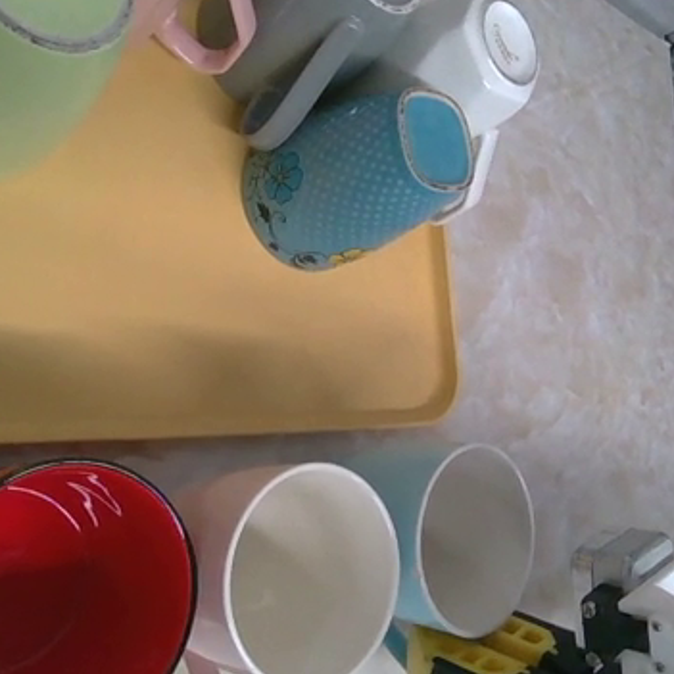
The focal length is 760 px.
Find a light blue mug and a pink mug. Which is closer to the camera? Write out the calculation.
Light blue mug: pixel (473, 536), depth ≈ 37.1 cm
Pink mug: pixel (310, 584), depth ≈ 31.9 cm
Compare the depths: 31.9 < 37.1
Closer to the camera: pink mug
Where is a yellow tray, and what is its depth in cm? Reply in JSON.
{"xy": [98, 325], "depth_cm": 33.8}
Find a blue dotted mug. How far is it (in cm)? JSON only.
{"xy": [348, 171], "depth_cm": 35.2}
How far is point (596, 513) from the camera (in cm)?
57.7
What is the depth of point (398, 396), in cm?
45.3
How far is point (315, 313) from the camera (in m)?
0.42
